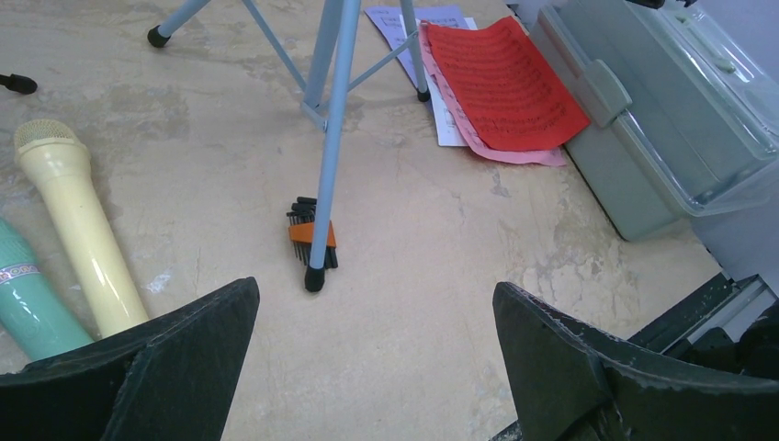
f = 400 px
Question: Is the pixel column number of the mint-green microphone near (41,325) lower than that of the image's centre column?
A) no
B) yes
Answer: B

Question: Does the yellow microphone near (52,155) appear somewhere other than right of the photo's centre?
A) no
B) yes
Answer: B

Question: Would packing the mint-green microphone near (41,325) away shrink the tally of items right of the gripper in the camera's view?
A) yes
B) no
Answer: B

